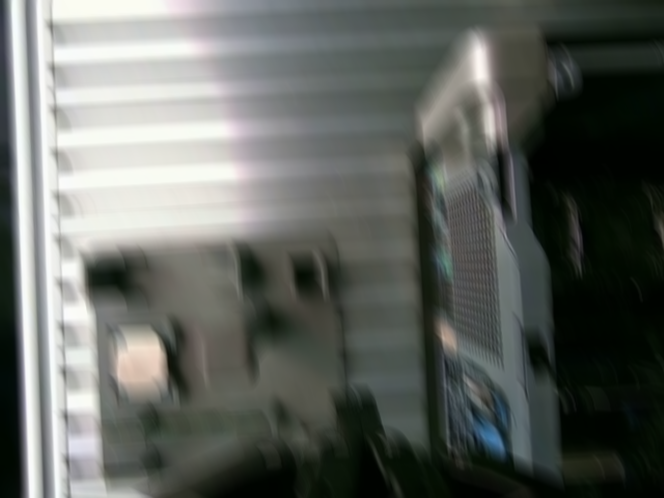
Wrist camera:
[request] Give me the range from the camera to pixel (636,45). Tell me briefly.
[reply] About 8in from the camera.
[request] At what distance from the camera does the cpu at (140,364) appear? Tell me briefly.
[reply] 14in.
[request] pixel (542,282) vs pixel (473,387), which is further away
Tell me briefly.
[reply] Farther: pixel (473,387)
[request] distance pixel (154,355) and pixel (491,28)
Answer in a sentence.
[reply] My estimate is 17in.
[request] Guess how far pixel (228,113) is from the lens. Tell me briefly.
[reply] 15in from the camera.
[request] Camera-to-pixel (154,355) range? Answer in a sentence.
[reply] Its depth is about 14in.
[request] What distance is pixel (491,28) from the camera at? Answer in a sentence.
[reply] Its depth is about 15in.
